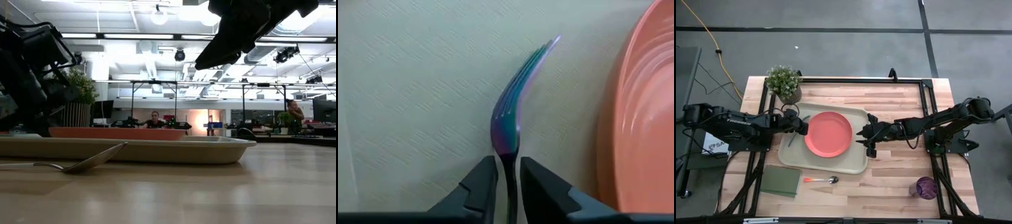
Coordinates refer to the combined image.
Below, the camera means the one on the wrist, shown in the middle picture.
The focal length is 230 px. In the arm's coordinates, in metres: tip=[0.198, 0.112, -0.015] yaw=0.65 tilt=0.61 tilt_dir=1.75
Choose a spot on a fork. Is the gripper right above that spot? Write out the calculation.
Fork: pixel (507, 130)
Spot straight below the gripper: (512, 168)
Gap right in the picture: about -0.004 m
Gap up in the picture: about 0.017 m
Picture right, in the arm's axes = (cos(yaw), sin(yaw)) = (cos(0.65), sin(0.65)) = (0.796, 0.605)
Picture up, in the arm's axes = (-sin(yaw), cos(yaw)) = (-0.605, 0.796)
Move = gap right * picture right + gap up * picture up = -0.004 * (0.796, 0.605) + 0.017 * (-0.605, 0.796) = (-0.013, 0.011) m
Goal = tip + move = (0.198, 0.112) + (-0.013, 0.011) = (0.185, 0.123) m
Length of the move = sqrt((-0.013)^2 + 0.011^2) = 0.017 m
Lined up (within 0.02 m)? 0.017 < 0.02, so yes
